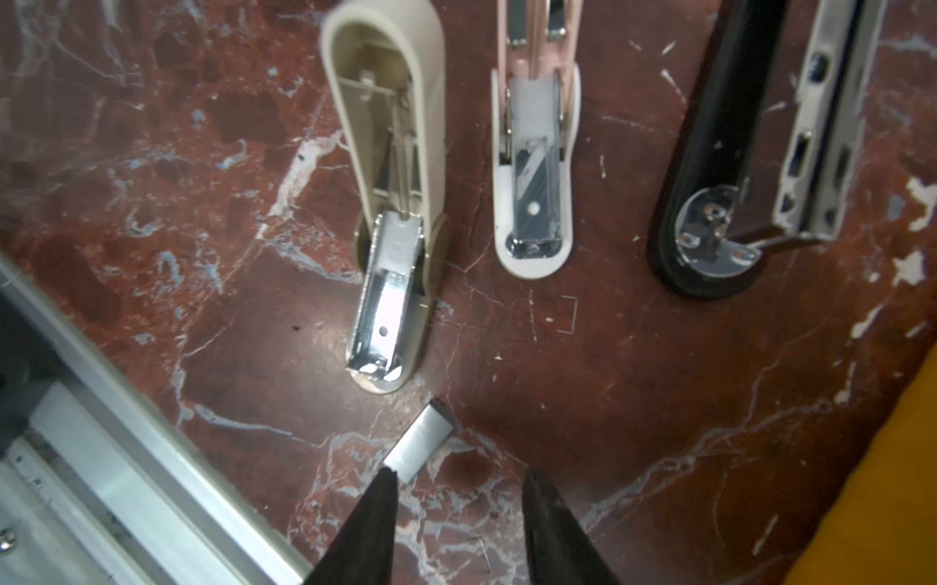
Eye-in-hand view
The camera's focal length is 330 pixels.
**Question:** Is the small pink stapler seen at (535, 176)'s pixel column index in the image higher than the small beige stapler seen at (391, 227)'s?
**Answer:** Yes

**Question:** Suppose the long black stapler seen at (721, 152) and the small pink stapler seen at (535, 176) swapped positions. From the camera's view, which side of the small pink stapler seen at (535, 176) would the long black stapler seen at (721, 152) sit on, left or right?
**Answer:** Left

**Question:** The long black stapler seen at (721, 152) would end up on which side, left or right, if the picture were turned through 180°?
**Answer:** Left

